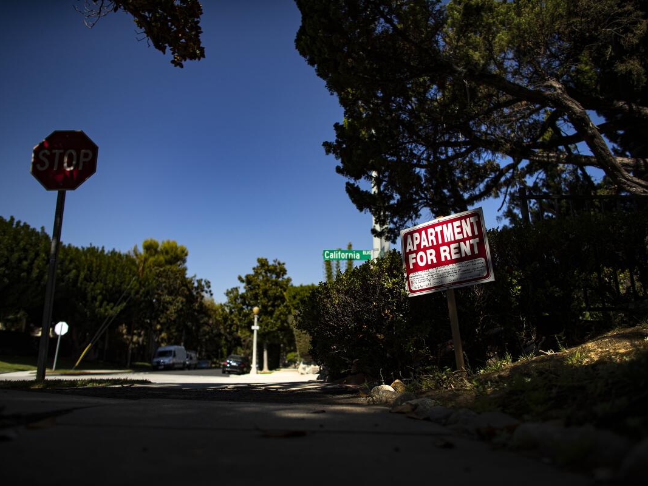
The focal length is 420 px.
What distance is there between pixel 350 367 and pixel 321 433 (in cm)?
558

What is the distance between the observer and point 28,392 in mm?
5078

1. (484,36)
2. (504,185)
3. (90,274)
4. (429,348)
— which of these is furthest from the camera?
(90,274)

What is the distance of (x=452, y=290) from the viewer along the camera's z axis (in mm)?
5833

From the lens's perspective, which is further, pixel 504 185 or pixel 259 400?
pixel 504 185

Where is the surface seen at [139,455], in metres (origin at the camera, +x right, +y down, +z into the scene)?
(-0.98, 1.13, 2.18)

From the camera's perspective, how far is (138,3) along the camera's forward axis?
6.04 metres

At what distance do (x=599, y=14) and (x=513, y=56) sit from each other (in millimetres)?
1964

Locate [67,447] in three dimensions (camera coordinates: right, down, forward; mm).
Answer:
(-1416, 1130, 2257)

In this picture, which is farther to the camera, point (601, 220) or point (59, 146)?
point (59, 146)

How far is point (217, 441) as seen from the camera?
2.56 metres

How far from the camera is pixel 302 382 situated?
564 inches

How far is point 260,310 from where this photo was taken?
39667mm

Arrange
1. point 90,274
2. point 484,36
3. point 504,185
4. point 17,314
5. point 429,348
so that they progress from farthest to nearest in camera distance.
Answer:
point 90,274, point 17,314, point 504,185, point 484,36, point 429,348

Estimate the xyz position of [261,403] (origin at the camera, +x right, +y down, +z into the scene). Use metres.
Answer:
(-0.76, 1.94, 5.00)

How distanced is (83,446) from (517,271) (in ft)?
18.8

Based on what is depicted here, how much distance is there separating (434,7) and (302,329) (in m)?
7.76

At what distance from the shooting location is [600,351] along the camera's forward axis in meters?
4.55

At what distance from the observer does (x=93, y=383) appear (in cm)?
754

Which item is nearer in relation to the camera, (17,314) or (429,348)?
(429,348)

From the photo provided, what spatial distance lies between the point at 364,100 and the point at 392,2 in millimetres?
2238

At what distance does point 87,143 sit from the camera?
7963 mm

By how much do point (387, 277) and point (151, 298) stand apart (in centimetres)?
3578
